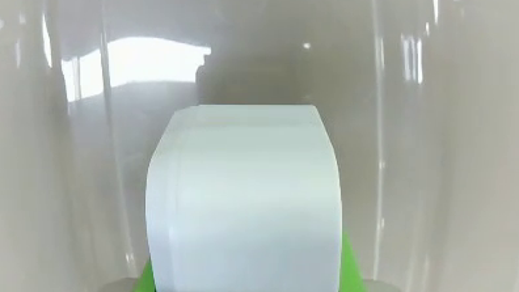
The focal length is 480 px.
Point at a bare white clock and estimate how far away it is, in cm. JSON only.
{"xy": [243, 245], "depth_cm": 10.2}
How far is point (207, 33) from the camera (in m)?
0.191
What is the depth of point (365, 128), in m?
0.200
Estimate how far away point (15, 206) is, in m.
0.168
